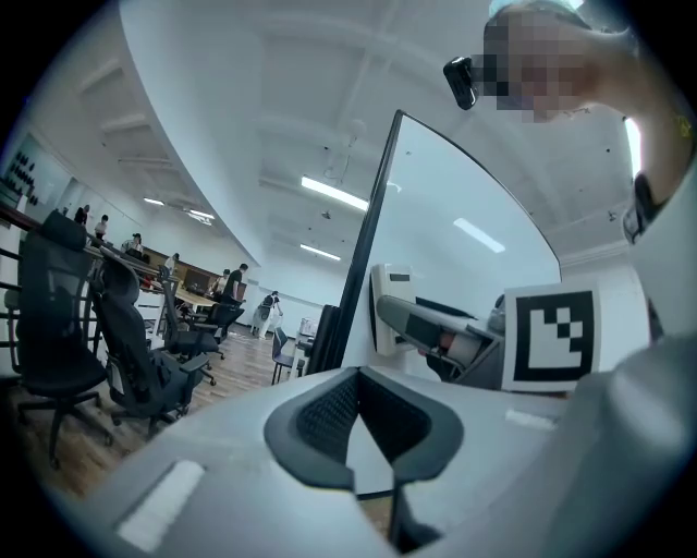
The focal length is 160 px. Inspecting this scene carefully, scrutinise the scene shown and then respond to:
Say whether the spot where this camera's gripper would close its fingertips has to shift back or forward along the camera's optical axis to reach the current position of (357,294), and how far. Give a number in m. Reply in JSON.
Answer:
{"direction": "forward", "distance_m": 0.106}

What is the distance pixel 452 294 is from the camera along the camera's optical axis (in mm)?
288

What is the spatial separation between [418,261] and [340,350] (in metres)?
0.193

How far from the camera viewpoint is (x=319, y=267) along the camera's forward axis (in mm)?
4049

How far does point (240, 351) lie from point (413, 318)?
322.5 centimetres

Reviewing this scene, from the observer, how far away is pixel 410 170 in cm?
30.1

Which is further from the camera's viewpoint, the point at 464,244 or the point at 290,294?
the point at 290,294

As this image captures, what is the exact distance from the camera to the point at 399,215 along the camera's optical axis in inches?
10.65

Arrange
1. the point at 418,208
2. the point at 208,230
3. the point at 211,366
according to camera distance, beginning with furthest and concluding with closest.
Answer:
the point at 208,230
the point at 211,366
the point at 418,208

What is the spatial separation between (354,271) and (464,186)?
1.375 ft

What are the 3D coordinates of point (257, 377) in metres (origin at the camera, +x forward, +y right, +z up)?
(1.852, -1.244, -1.296)

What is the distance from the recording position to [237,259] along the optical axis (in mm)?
3392

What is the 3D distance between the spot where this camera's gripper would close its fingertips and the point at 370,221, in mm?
194

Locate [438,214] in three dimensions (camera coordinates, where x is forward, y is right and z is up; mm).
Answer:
(307, 184, 141)

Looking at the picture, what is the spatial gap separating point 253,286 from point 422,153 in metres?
4.244

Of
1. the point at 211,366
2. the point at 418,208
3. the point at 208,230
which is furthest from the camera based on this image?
the point at 208,230

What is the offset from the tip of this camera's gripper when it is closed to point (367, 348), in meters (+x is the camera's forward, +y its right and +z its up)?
(0.108, 0.016, -0.040)

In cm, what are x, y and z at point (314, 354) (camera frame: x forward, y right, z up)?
(18.0, -4.2, -8.6)

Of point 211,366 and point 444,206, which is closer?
point 444,206

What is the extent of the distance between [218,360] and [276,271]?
2.358m

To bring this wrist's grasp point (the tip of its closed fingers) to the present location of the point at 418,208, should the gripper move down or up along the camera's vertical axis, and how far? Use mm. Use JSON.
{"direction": "up", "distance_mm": 194}

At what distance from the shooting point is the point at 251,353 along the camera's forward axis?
8.238 feet

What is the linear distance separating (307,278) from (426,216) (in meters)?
3.832

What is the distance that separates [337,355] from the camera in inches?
7.63

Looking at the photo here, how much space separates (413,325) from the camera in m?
0.144

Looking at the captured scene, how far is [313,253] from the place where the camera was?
159.39 inches

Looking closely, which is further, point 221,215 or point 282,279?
point 282,279
